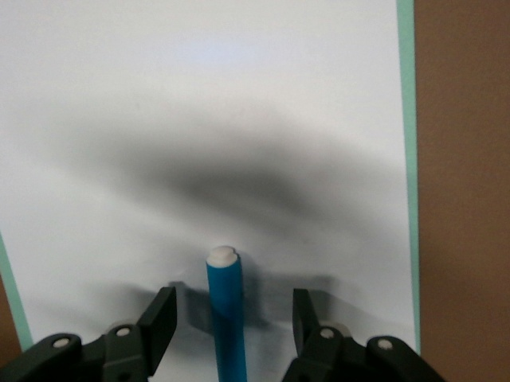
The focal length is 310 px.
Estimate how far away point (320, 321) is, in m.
0.160
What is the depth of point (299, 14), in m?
0.140
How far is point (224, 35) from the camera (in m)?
0.142
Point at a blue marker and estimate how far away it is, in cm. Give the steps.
Location: (225, 318)
Edge pixels: (211, 315), (243, 313)
Size in pixels = √((243 − 211)² + (315 − 313)²) = 32 px
Actual size ≈ 1.6 cm
Distance from the camera = focal length × actual size / size in pixels = 310 × 1.6 / 32 = 15.5 cm
